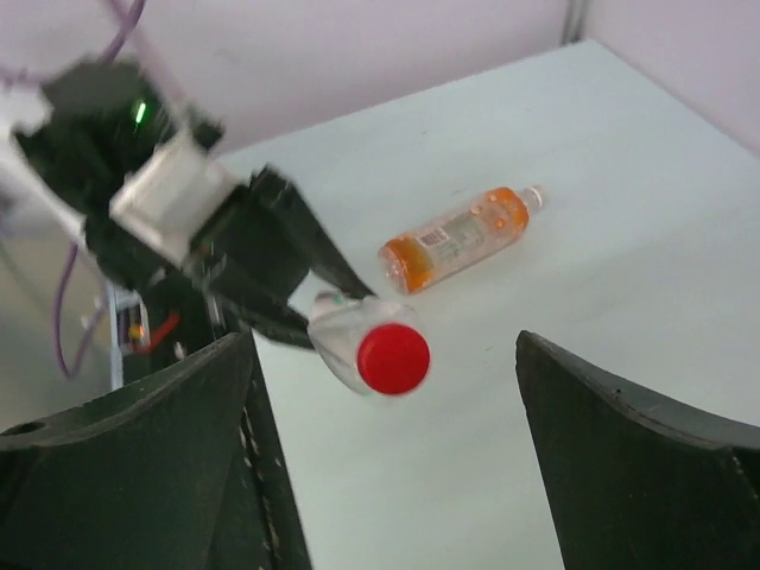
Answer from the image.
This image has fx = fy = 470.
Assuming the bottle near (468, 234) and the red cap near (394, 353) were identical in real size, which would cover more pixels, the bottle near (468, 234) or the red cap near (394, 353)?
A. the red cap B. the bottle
A

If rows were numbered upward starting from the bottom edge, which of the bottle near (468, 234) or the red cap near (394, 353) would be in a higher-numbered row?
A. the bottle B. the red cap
A

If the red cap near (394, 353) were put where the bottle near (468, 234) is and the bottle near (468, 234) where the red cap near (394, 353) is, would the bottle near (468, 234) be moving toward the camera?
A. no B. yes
B

